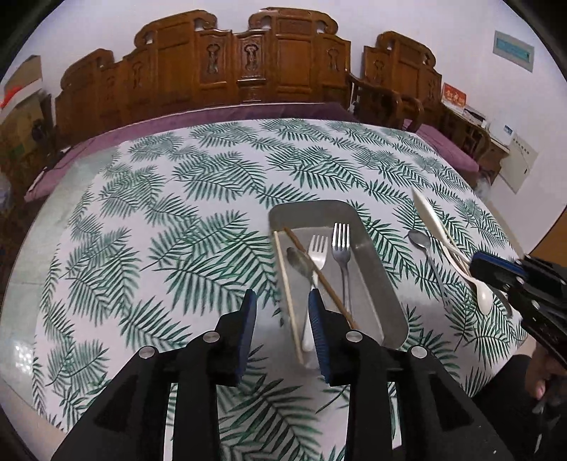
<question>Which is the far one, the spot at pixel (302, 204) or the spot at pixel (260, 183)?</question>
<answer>spot at pixel (260, 183)</answer>
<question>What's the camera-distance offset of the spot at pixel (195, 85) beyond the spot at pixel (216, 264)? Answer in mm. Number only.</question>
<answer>657</answer>
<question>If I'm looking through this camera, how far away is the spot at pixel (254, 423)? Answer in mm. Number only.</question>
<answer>164</answer>
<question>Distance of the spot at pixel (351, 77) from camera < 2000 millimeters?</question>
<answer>yep</answer>
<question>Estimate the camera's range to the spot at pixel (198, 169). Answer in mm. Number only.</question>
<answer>423</answer>
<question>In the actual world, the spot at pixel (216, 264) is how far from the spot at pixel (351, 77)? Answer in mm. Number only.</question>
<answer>1296</answer>
